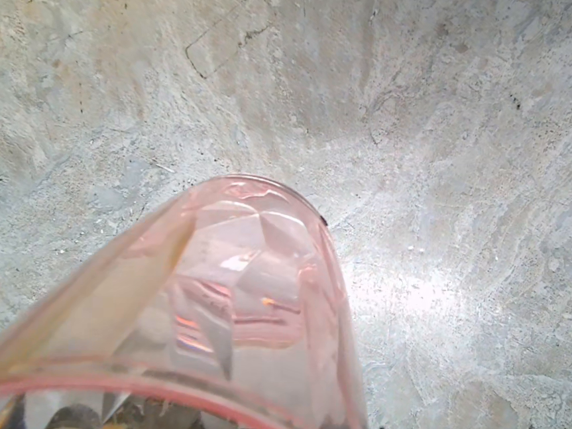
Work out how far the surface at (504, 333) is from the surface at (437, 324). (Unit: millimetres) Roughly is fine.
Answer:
39 millimetres
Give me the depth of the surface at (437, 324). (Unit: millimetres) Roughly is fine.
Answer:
260 millimetres
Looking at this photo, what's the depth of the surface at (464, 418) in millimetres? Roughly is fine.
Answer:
270 millimetres
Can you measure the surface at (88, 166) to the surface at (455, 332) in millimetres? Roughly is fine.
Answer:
241 millimetres
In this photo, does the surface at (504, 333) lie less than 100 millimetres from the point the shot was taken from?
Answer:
Nope
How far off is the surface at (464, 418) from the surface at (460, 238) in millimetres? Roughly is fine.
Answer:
111 millimetres
